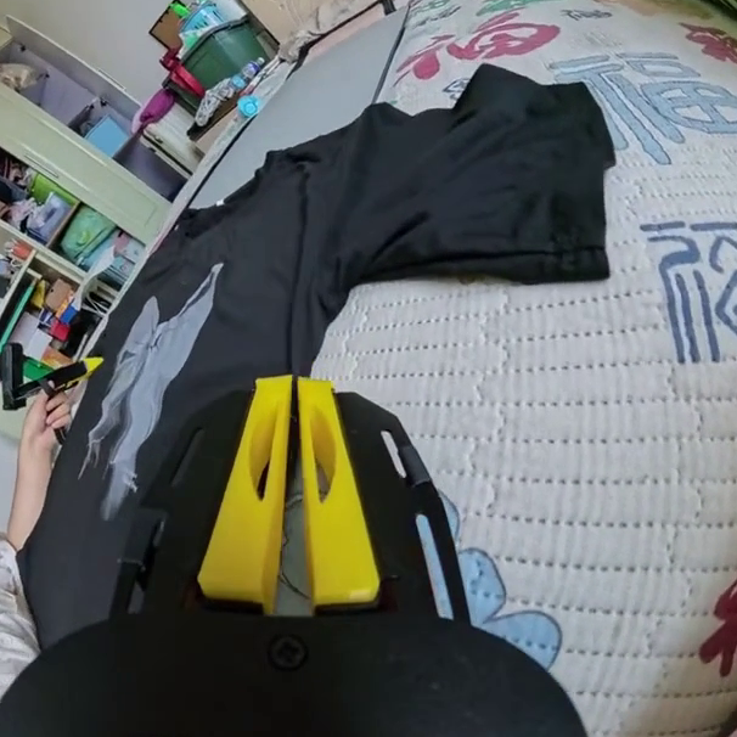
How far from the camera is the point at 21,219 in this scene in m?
1.80

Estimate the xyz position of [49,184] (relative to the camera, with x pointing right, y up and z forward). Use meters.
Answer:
(-2.722, 1.772, 1.916)

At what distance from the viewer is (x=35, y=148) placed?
168.6 centimetres

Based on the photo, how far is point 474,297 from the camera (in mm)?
228

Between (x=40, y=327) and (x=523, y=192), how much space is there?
372.6 centimetres

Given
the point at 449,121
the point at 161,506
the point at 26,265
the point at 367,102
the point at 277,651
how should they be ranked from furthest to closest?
the point at 26,265
the point at 367,102
the point at 449,121
the point at 161,506
the point at 277,651

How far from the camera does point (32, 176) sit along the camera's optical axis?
5.946 feet

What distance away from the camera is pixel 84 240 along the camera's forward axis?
2.31m

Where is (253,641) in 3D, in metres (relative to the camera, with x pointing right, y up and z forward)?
(-0.016, -0.042, 0.041)

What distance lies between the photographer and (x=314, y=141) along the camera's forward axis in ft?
1.45

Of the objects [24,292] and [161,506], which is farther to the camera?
[24,292]

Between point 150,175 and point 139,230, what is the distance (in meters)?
0.73

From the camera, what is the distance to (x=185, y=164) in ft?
7.73

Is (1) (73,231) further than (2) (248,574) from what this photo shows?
Yes

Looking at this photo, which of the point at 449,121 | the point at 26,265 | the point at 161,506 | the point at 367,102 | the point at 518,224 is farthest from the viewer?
the point at 26,265

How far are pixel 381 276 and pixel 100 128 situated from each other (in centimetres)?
400.7

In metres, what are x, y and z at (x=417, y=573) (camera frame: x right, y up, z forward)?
(0.012, -0.040, 0.062)

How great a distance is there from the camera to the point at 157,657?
3.4 cm

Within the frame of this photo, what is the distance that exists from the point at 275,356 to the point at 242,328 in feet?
0.21

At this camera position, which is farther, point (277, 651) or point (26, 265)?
point (26, 265)

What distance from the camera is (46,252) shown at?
77.43 inches

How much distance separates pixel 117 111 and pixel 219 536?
169.23 inches

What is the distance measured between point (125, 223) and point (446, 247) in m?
3.49
